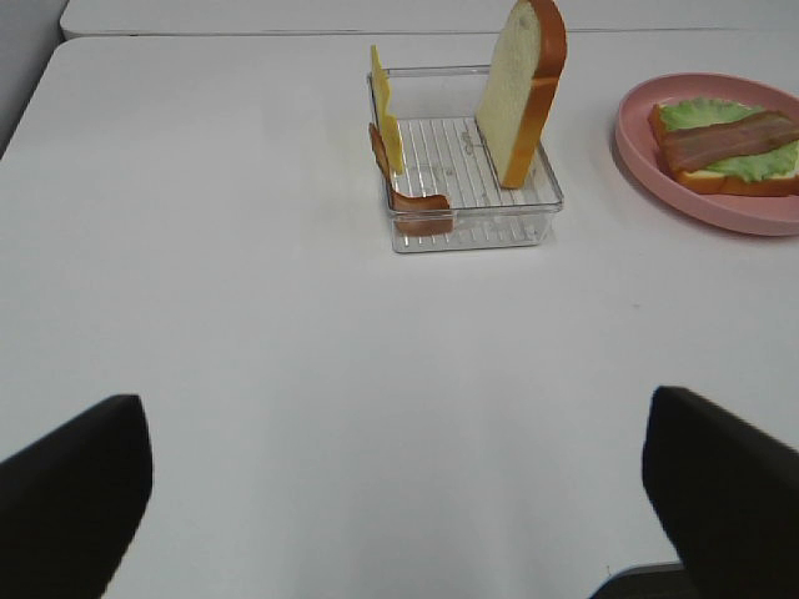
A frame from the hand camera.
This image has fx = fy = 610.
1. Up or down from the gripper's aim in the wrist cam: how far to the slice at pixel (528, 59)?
up 0.06 m
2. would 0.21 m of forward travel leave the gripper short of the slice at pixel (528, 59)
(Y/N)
Y
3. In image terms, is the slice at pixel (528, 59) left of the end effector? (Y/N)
N
